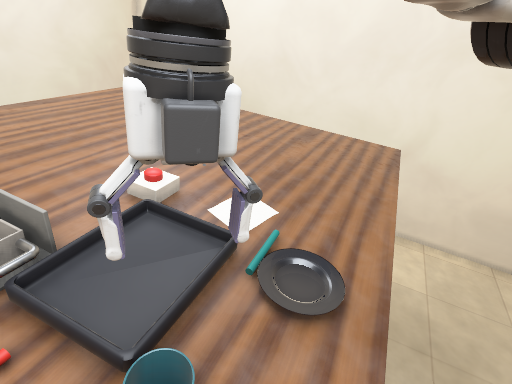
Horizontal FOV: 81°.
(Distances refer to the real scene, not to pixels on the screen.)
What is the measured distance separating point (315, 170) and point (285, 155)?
0.449ft

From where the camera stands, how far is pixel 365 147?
129.0cm

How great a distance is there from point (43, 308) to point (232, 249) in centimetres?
30.4

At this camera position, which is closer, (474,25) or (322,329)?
(474,25)

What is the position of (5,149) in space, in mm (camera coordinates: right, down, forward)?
(-711, -121, 858)

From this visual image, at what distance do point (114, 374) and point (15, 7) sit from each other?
197.9cm

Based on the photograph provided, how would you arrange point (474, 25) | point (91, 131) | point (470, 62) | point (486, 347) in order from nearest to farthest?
point (474, 25), point (91, 131), point (486, 347), point (470, 62)

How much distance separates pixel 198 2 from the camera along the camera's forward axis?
0.513ft

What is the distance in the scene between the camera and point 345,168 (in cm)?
106.0

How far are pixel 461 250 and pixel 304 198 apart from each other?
5.524 feet

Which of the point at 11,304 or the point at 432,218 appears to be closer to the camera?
the point at 11,304

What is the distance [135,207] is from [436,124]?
1743 mm

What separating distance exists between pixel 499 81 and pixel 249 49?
141.7 cm

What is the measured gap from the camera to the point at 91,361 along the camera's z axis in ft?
1.28

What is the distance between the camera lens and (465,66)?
1.57 m

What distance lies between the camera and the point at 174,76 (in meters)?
0.17

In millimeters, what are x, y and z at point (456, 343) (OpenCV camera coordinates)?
(926, 700, 1396)

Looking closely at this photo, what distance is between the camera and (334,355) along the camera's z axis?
442mm

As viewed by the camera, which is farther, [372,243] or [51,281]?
[372,243]

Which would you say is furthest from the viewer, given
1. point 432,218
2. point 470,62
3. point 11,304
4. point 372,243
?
point 432,218

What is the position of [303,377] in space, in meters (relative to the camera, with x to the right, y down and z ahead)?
(0.064, 0.251, 0.409)

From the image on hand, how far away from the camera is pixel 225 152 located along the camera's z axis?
209mm

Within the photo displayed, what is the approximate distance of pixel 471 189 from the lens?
1794 mm
